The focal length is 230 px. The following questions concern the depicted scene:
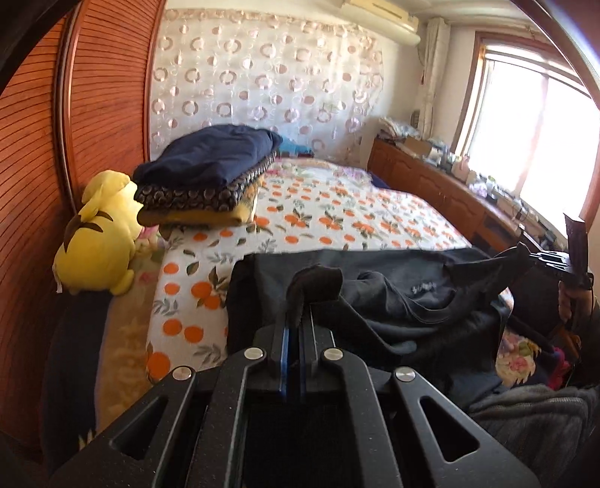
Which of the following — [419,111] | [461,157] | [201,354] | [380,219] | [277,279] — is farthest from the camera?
[419,111]

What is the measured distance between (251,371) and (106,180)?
62.7 cm

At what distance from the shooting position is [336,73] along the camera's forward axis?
1.628 m

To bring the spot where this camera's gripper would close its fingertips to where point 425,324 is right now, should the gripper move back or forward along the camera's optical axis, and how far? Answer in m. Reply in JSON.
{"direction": "forward", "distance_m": 0.071}

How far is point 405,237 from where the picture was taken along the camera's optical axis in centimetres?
42.3

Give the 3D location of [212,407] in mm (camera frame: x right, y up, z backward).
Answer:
(-23, -42, -51)

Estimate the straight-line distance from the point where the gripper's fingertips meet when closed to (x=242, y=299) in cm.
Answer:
11.0

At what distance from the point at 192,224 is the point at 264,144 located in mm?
200

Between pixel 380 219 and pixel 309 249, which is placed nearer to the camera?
pixel 309 249

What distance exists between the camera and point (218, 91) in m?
1.537

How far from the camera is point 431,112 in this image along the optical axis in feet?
5.524

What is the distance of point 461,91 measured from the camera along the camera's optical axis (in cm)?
131.5

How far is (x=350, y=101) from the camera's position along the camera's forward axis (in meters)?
1.820

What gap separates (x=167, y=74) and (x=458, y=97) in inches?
102.03

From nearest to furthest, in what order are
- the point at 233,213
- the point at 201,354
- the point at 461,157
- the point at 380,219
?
1. the point at 201,354
2. the point at 233,213
3. the point at 380,219
4. the point at 461,157

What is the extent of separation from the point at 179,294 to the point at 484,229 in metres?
1.602

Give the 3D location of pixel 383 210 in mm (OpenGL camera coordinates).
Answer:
(200, 99, -501)

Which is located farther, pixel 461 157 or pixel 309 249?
pixel 461 157

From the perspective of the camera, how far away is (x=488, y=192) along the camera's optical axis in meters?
1.250

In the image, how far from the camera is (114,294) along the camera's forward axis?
17.06 inches

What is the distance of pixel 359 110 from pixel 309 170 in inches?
45.06

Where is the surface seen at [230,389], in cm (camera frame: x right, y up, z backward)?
(-2.0, -4.0, -5.8)

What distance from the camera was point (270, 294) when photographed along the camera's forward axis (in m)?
0.220

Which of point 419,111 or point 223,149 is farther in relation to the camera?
point 419,111

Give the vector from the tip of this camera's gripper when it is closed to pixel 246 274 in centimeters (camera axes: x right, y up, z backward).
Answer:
(-5.5, 1.2, -12.0)

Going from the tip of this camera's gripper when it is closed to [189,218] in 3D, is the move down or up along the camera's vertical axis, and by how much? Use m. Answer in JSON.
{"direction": "up", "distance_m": 0.083}

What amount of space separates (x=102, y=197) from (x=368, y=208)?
0.637m
